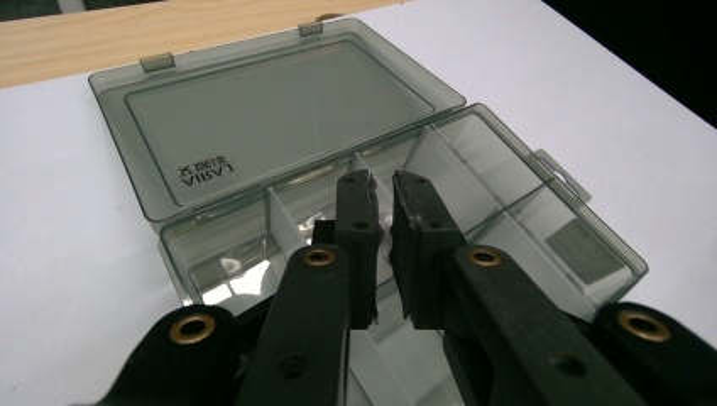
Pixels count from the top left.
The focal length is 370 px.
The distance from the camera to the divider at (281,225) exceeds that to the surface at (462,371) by 98 millimetres.
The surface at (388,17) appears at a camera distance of 334 millimetres.
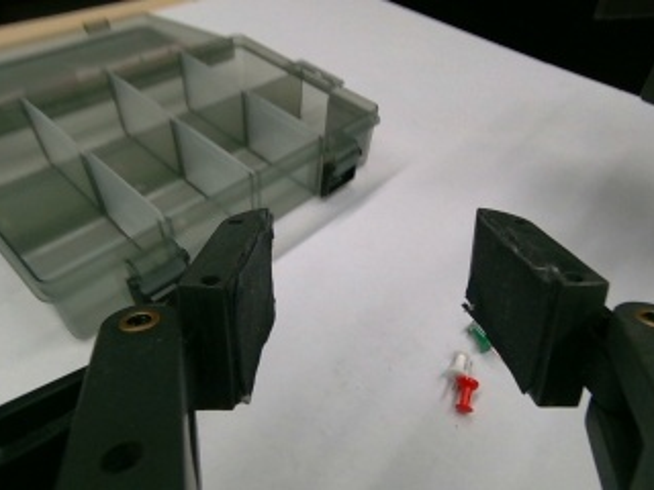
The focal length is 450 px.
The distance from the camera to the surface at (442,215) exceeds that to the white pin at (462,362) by 72 millimetres.
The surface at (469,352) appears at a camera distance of 201 millimetres.
